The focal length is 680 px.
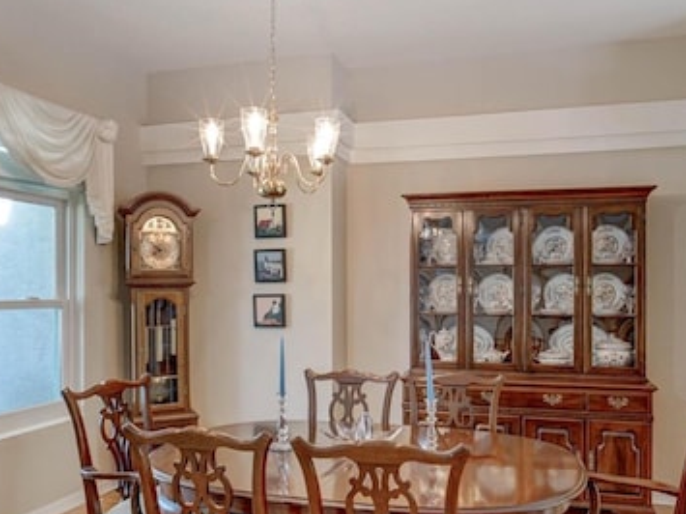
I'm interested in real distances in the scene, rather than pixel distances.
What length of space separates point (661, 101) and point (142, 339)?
3.72m

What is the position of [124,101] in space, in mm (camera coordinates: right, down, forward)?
(-1516, -1070, 4904)

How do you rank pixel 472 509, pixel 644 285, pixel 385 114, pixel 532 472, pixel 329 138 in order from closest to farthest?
pixel 472 509 → pixel 532 472 → pixel 329 138 → pixel 644 285 → pixel 385 114

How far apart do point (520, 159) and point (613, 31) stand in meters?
0.94

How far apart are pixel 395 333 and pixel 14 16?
299 cm

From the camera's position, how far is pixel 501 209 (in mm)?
4278

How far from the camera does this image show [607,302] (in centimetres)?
408

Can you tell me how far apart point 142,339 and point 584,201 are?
9.80ft

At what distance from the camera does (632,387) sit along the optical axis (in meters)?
3.84

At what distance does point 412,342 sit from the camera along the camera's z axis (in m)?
4.36

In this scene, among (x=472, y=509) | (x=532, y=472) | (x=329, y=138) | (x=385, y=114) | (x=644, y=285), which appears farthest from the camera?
(x=385, y=114)

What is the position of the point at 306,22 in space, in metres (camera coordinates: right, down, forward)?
(-0.21, -1.38, 4.17)

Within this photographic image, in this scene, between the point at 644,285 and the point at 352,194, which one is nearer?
the point at 644,285

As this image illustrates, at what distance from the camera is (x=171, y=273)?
4.57 m

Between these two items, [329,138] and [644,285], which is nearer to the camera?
[329,138]

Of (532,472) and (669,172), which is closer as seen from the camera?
(532,472)

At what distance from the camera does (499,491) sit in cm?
204

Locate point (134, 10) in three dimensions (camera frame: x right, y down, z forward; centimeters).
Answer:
(-119, -140, 406)

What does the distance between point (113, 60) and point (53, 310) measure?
1.73 m

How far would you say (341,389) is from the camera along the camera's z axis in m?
3.35

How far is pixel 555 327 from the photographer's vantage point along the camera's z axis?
165 inches

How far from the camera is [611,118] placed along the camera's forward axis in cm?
439

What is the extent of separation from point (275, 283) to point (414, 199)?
1.12 metres
